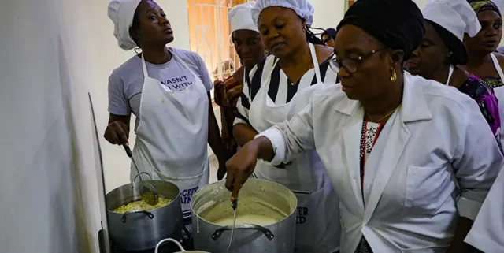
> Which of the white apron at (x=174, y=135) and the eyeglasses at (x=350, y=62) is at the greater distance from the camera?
The white apron
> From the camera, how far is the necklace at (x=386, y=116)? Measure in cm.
138.7 cm
